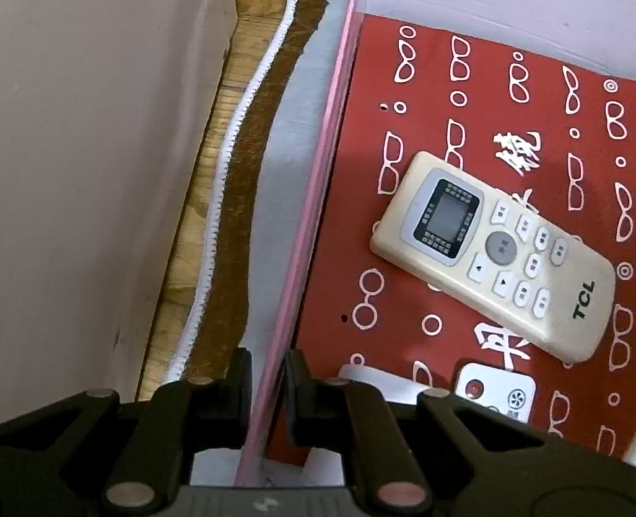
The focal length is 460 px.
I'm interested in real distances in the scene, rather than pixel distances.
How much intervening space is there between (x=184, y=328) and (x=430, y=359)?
12.4 centimetres

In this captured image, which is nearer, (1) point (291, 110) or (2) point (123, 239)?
(2) point (123, 239)

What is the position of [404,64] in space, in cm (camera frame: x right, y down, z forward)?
(5.2, -10.9, 24.7)

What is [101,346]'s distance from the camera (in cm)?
17.8

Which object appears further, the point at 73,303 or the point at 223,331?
the point at 223,331

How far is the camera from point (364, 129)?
23.7cm

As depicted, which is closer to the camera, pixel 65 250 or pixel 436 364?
pixel 65 250

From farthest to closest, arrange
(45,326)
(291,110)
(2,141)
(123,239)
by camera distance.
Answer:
(291,110)
(123,239)
(45,326)
(2,141)

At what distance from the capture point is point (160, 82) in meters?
0.192

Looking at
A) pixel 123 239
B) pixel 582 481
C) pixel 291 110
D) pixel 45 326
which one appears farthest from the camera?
pixel 291 110

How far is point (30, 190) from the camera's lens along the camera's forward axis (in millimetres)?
113

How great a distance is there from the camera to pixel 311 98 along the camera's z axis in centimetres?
26.6

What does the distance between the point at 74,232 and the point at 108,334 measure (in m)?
0.057

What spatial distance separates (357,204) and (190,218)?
9.3 centimetres

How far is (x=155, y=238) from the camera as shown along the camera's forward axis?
8.60 inches

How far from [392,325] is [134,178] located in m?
0.133

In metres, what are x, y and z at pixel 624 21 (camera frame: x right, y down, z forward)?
(0.200, -0.147, 0.218)

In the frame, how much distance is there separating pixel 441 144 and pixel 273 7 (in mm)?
168

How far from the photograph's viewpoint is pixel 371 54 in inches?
9.80

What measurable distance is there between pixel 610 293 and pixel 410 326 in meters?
0.106

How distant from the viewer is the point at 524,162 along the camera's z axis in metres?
0.229

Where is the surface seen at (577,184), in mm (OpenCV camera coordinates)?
(143, -40, 224)

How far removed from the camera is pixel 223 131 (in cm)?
26.9
